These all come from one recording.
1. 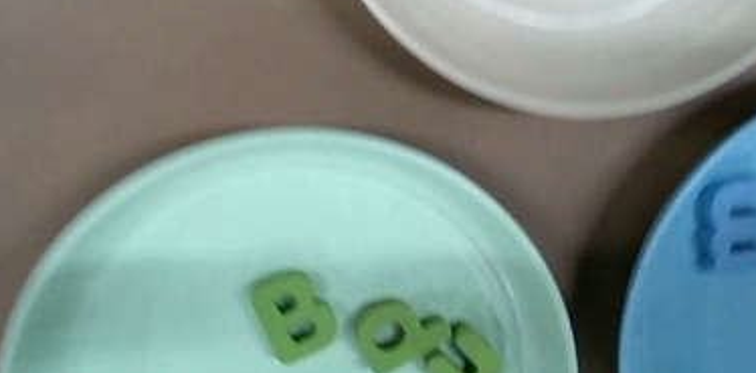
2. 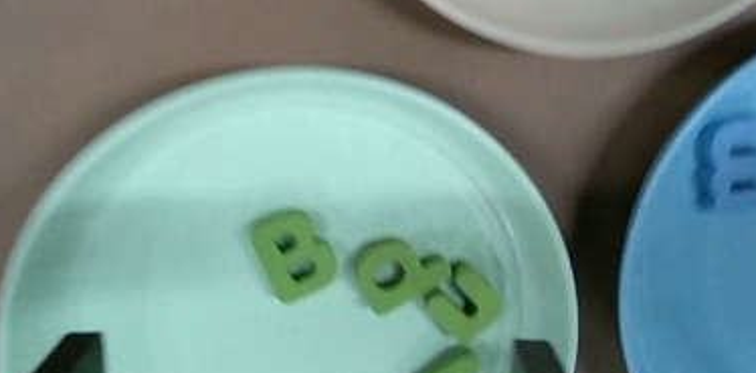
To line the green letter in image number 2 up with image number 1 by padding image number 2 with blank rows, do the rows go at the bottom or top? top
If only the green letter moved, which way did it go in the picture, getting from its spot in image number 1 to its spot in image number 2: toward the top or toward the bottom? toward the top
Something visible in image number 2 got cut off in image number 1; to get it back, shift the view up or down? down
